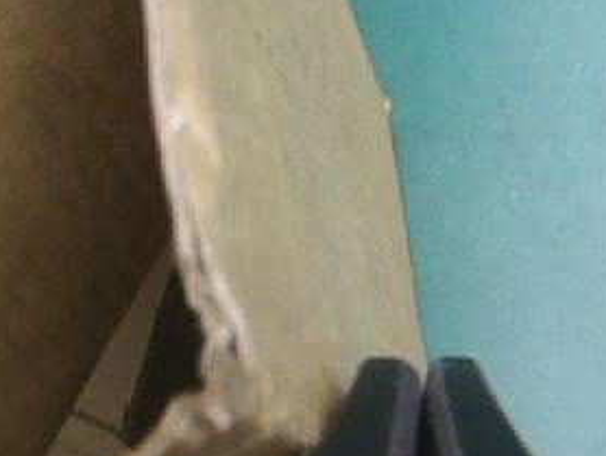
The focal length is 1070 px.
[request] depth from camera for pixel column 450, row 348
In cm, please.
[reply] Estimated at 26.0 centimetres.
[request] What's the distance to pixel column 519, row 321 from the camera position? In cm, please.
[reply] Depth: 26.0 centimetres.
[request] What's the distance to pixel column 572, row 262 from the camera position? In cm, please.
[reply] I'd say 26.3 centimetres.
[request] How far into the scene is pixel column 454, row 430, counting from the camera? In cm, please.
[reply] About 10.0 centimetres from the camera.
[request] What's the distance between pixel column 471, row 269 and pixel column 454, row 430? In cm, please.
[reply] I get 16.9 centimetres.
